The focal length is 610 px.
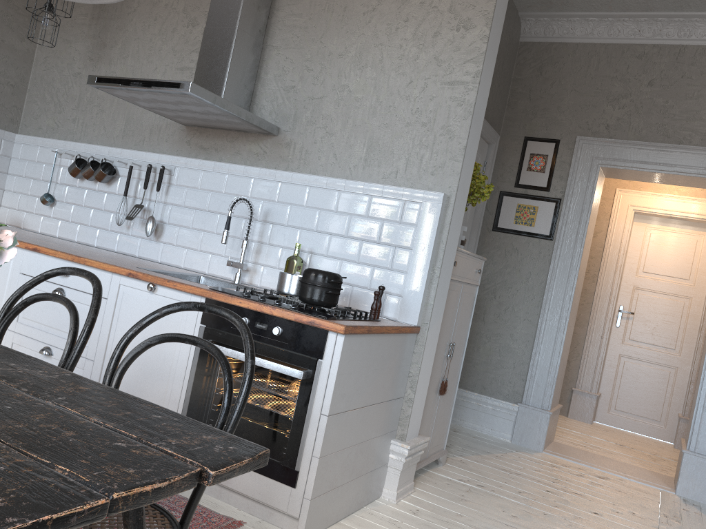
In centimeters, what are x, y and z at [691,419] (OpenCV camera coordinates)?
(221, 110, 433)

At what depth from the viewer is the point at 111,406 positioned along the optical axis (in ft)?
3.82

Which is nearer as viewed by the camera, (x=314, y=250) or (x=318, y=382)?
(x=318, y=382)

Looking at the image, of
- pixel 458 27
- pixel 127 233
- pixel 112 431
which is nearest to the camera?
pixel 112 431

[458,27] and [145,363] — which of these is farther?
[458,27]

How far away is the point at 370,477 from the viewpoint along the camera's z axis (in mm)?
2810

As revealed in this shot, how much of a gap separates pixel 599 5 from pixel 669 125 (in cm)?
101

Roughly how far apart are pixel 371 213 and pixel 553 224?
2104 mm

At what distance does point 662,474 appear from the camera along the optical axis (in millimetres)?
4606

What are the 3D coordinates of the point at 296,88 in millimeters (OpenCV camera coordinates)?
(-472, -998, 3459)

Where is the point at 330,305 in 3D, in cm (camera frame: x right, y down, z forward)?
(-20, 17, 253)

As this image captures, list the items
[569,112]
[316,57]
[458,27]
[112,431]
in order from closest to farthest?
[112,431] < [458,27] < [316,57] < [569,112]

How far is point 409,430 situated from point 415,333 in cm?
49

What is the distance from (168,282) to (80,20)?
269cm

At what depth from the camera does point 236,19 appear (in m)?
3.38

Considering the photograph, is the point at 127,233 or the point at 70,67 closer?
the point at 127,233

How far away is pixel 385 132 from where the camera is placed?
3.19 metres

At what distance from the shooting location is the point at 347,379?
7.96ft

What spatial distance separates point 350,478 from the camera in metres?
2.62

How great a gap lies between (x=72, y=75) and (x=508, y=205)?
3.35 metres

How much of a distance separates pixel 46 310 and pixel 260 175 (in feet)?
4.28

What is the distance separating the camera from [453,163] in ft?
9.87

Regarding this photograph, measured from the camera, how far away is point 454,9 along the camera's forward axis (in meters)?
3.09
